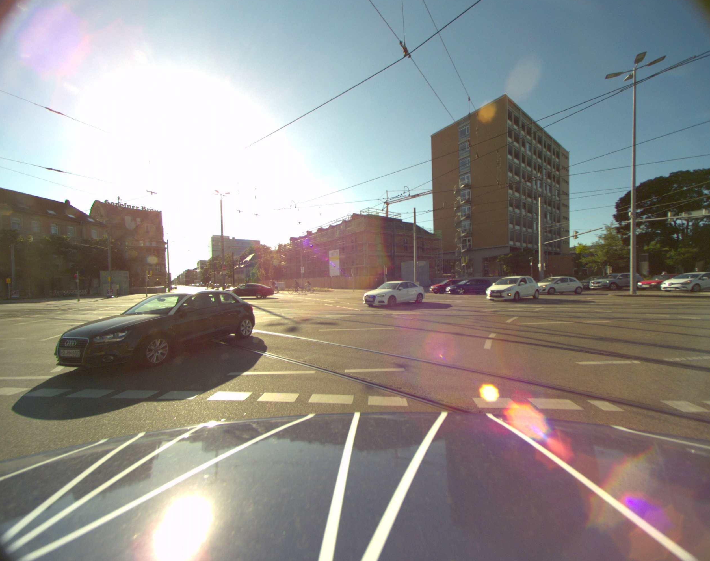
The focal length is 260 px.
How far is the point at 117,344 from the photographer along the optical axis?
4.54m

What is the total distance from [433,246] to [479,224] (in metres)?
11.1

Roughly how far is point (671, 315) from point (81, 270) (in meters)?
74.5

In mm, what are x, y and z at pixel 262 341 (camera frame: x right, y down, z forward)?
(-2636, 1750, 7335)

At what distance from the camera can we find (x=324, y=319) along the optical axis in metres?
11.0

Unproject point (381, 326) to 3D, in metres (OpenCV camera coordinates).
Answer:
(0.94, 1.65, 9.16)

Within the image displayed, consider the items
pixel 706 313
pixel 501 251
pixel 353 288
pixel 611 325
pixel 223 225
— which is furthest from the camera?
pixel 501 251

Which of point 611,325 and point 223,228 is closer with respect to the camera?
point 611,325

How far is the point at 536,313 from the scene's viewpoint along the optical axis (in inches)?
437

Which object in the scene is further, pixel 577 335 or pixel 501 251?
pixel 501 251

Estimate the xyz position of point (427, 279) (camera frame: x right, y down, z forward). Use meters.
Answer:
(11.65, -0.22, 41.29)

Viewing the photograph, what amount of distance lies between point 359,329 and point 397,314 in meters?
3.83

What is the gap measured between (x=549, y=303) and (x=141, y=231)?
93944 millimetres

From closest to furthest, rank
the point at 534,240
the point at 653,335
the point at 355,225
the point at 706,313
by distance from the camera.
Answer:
1. the point at 653,335
2. the point at 706,313
3. the point at 355,225
4. the point at 534,240

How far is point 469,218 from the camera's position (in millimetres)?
58761

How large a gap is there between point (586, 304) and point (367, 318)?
12.3 m

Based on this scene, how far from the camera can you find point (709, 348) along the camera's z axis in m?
5.58

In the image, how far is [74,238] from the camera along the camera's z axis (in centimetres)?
5442

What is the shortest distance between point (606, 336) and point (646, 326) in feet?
9.38

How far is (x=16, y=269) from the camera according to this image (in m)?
40.4

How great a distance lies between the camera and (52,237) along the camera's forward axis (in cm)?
5092

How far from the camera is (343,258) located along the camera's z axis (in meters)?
52.2
